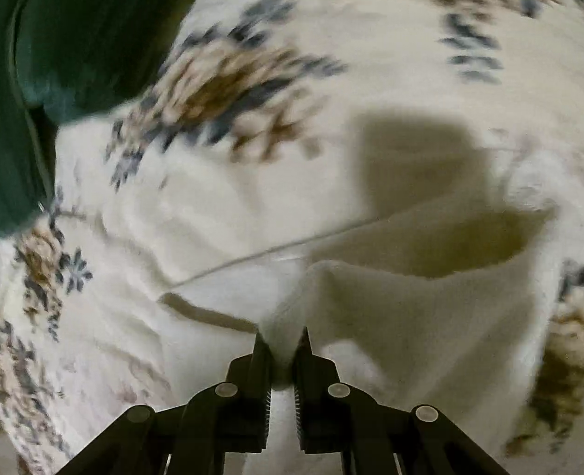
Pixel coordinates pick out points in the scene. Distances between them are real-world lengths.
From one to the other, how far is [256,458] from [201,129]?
194 mm

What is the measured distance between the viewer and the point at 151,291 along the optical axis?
0.528 feet

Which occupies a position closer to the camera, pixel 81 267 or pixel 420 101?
pixel 420 101

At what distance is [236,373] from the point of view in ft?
0.28

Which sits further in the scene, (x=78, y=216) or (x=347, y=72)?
(x=78, y=216)

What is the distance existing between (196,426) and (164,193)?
141 millimetres

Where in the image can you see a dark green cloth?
(20, 85)

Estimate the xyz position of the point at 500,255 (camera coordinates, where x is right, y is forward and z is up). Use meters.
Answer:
(0.107, 0.119, -0.007)

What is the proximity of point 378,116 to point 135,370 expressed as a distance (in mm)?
218

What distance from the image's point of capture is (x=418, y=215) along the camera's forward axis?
12.9cm

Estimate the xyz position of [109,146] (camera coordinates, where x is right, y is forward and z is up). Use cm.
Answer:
(-13.8, 17.8, 7.3)

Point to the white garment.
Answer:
[413,317]

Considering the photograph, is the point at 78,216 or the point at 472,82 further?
the point at 78,216

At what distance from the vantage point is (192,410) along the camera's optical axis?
63mm

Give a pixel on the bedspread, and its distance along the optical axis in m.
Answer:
[237,80], 0.155 m

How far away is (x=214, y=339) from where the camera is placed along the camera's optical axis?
14.1 centimetres

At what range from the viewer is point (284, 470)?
0.388ft

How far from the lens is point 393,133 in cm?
13.3

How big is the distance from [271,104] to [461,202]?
0.370ft

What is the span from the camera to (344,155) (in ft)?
0.45
